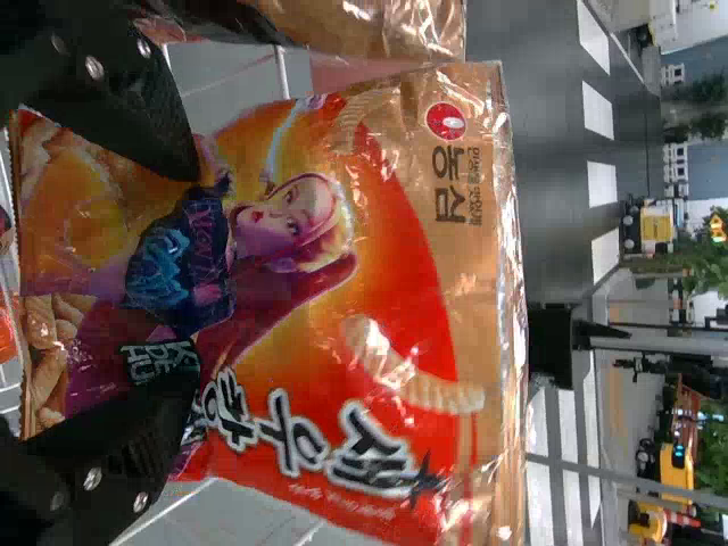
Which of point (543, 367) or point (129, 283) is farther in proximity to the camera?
point (543, 367)

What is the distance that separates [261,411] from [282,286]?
3.9 cm

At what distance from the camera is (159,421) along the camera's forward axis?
122 mm

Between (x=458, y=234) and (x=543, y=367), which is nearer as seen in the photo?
(x=458, y=234)

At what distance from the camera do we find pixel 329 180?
0.133 meters

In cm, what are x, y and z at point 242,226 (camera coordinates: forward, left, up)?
(14.1, 4.0, 1.4)

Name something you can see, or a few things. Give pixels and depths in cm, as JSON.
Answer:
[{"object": "bag", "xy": [397, 286], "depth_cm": 13.2}]

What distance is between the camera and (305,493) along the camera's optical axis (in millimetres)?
139

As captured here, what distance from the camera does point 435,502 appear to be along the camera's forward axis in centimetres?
13.6

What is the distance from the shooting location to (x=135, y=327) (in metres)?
0.156

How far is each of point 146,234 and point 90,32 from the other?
0.066m

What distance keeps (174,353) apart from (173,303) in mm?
17

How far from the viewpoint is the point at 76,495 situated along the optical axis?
0.093 meters

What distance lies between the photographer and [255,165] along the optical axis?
141mm

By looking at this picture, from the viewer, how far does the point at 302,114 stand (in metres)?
0.139

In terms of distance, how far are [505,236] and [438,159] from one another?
3.1 centimetres

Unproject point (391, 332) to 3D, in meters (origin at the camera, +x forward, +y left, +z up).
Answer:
(0.131, -0.007, -0.018)
